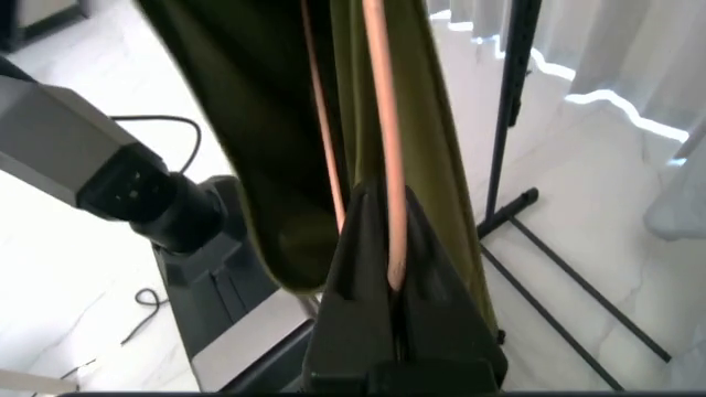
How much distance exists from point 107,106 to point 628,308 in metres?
2.51

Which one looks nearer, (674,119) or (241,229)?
(241,229)

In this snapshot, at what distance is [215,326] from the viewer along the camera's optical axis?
0.40 m

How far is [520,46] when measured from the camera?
2.027 ft

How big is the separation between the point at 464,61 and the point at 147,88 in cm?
171.1

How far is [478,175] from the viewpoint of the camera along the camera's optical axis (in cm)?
125.9

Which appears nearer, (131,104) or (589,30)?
(589,30)

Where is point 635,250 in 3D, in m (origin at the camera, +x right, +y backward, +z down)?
(0.818, -1.005, 0.159)

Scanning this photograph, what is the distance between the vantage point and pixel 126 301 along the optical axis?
4.165ft

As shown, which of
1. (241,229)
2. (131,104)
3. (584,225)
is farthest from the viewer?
(131,104)

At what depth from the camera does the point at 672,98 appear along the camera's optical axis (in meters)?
1.12

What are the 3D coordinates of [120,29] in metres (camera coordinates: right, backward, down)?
(-1.648, -2.510, -1.190)

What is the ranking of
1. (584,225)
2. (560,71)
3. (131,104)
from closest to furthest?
(584,225)
(560,71)
(131,104)

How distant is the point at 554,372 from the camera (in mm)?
894

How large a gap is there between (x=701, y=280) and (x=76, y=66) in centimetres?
330.9

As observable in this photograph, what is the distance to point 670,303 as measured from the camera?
0.92 meters

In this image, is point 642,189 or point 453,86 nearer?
point 642,189

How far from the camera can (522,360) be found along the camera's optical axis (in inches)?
36.41

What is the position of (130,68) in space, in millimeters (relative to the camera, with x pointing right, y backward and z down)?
(-1360, -2169, -782)

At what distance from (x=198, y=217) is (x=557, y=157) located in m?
1.22

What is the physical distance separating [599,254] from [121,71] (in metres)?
2.61

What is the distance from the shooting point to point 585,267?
1.01 metres

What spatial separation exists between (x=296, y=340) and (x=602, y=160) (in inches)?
49.08
